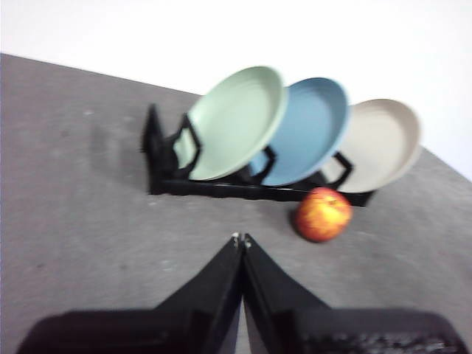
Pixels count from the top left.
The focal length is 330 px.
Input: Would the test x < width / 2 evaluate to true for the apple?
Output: No.
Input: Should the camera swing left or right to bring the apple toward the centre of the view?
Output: Right.
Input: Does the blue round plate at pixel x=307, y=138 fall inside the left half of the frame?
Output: No.
